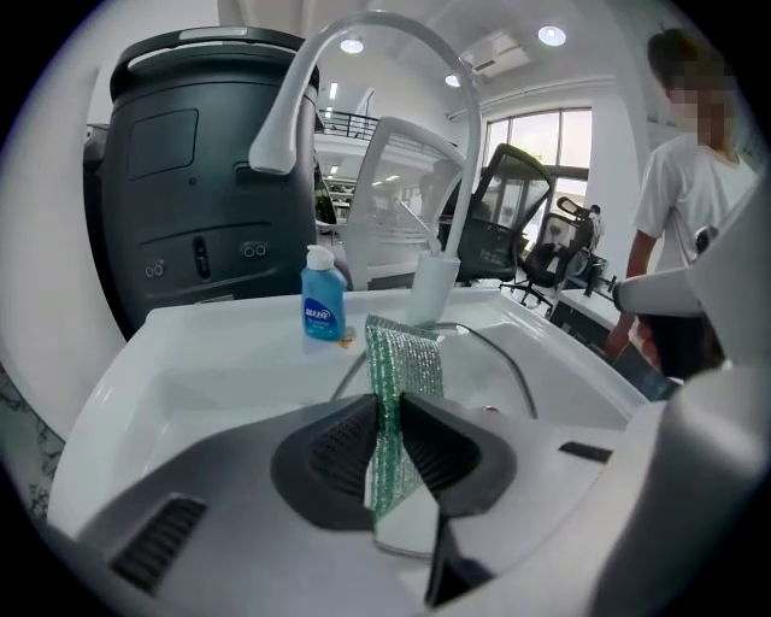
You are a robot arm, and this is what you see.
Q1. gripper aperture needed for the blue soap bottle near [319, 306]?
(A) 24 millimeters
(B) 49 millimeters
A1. B

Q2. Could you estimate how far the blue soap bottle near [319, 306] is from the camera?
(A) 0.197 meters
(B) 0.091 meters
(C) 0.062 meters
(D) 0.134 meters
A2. A

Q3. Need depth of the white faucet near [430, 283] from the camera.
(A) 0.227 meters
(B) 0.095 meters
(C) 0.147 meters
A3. A

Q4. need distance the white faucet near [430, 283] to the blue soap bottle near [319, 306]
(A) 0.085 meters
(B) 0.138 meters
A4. B

